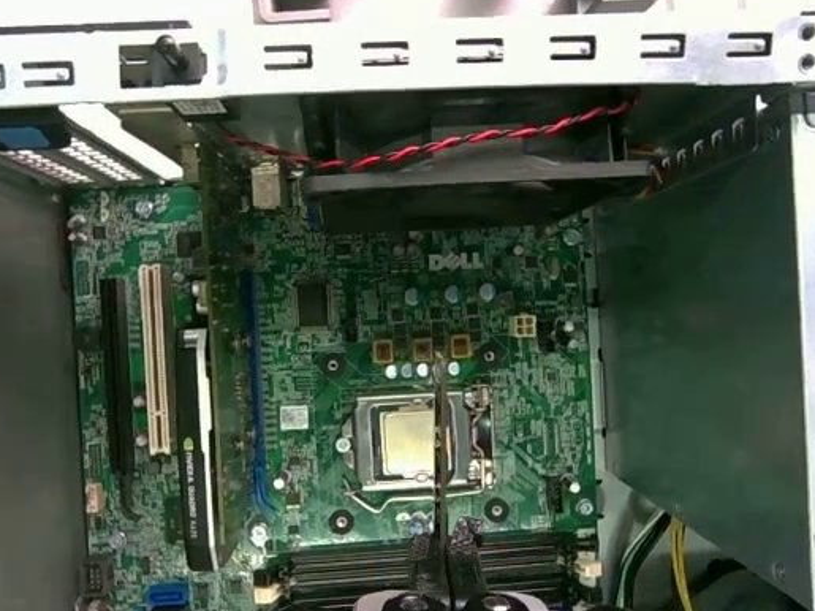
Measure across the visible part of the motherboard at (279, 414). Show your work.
True size: about 24.1 cm
Opposite edges: (81, 419), (589, 407)
Apparent size = sqrt((589 - 81)^2 + (419 - 407)^2) = 508 px
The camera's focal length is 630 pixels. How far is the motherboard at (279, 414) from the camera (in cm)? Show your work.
Distance from the camera = focal length * true size / apparent size = 630 * 24.1 / 508 = 29.9 cm
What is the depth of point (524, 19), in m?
0.144
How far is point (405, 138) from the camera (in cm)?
16.0
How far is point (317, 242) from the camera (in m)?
0.298
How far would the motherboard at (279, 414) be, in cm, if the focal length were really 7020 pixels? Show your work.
Distance from the camera = focal length * true size / apparent size = 7020 * 24.1 / 508 = 333.0 cm
